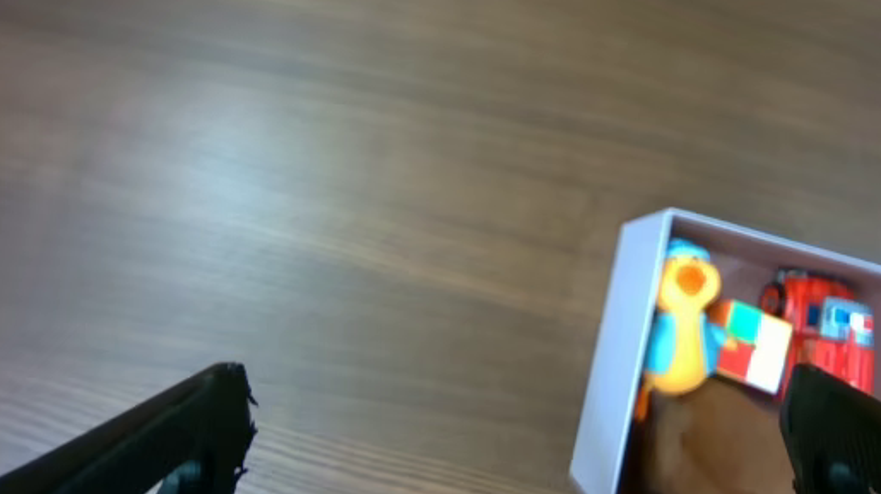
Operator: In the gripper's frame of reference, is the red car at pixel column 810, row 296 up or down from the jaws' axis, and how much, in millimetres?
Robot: Go 170 mm down.
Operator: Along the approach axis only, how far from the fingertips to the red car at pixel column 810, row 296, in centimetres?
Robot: About 25.7 cm along the axis.
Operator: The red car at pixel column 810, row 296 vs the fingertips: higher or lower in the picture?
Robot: The red car at pixel column 810, row 296 is higher in the picture.
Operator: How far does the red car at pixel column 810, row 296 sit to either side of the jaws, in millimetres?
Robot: 211 mm right, more or less.
